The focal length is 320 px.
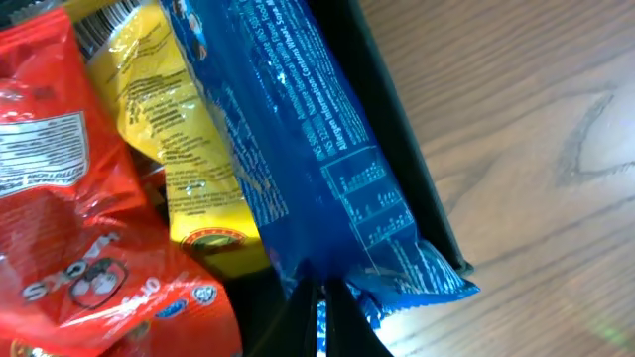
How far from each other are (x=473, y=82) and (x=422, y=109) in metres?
0.033

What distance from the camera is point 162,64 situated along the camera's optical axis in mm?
119

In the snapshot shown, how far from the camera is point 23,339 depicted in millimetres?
105

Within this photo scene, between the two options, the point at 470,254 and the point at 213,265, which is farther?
the point at 470,254

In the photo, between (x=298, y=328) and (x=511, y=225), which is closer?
(x=298, y=328)

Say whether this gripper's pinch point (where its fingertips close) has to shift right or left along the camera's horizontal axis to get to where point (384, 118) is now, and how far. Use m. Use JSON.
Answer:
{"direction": "right", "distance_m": 0.021}

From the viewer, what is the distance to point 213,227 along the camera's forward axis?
0.423ft

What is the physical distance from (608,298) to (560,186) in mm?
89

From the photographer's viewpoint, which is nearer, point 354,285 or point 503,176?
point 354,285

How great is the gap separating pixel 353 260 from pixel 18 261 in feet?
0.373

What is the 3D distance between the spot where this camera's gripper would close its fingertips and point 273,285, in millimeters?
77

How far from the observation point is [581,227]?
0.202 metres

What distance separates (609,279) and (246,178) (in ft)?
0.824

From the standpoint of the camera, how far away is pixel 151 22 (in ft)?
0.389

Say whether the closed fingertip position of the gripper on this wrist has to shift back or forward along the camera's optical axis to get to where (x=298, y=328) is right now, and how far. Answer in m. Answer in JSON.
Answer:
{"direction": "back", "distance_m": 0.032}

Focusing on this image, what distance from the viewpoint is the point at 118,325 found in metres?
0.118

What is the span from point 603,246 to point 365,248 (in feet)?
0.699

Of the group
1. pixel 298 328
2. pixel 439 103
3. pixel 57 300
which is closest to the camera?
pixel 298 328

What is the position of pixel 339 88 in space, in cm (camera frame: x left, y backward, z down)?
(-0.6, -8.8, -2.5)

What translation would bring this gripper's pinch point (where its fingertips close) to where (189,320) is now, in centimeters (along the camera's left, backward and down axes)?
(5.2, -3.4, 2.4)

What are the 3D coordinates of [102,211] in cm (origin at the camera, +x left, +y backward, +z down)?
(8.8, -13.0, 1.3)

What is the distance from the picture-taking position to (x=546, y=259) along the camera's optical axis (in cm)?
20.3

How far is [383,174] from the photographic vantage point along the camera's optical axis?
0.286ft

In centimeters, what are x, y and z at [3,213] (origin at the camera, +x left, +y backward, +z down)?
(11.1, -11.2, 1.2)

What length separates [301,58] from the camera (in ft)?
0.279

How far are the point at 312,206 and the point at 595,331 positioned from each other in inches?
9.86

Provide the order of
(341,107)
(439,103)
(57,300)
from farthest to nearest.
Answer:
(439,103) > (57,300) > (341,107)
